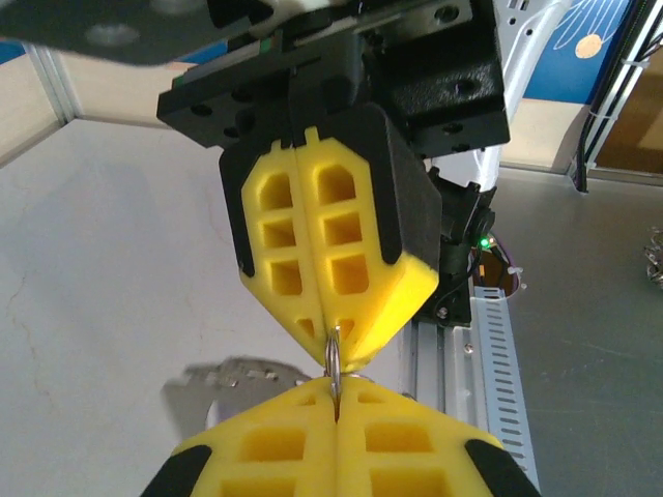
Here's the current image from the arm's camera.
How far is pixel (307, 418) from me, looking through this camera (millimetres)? 72 mm.
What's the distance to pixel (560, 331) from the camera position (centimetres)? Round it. 48 cm.
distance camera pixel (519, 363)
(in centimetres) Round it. 45 cm.
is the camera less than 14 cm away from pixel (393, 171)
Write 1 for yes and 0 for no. 1
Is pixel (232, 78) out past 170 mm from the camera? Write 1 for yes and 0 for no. 0
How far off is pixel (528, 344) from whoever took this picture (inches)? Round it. 18 in.
